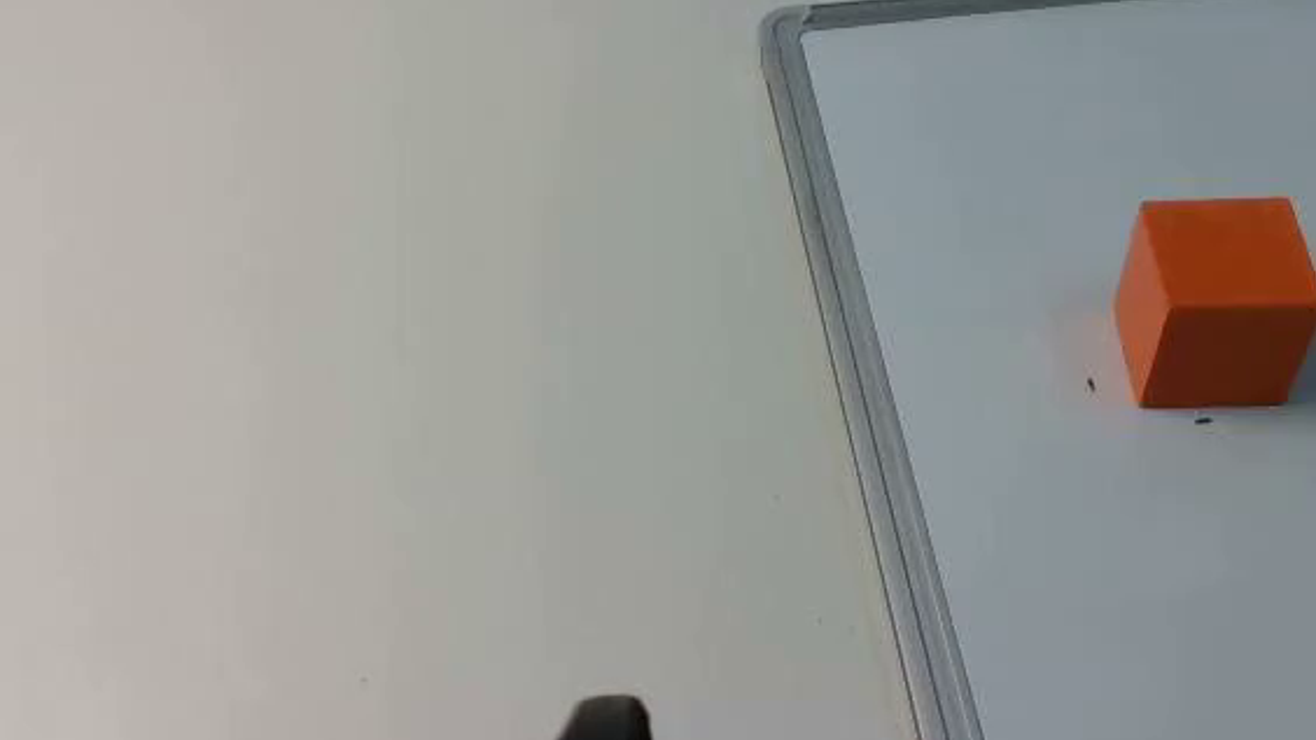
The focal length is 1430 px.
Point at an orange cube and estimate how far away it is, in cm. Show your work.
Position in the image: (1219, 299)
Endpoints: (1217, 201), (1222, 404)
Apparent size = √((1222 − 1217)² + (404 − 201)²) = 203 px
Real size ≈ 6.6 cm
Distance = focal length × real size ÷ apparent size = 1430 × 6.6 ÷ 203 = 46.5 cm
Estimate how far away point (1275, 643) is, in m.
0.425
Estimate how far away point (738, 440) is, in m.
0.484
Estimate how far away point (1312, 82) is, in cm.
59.6
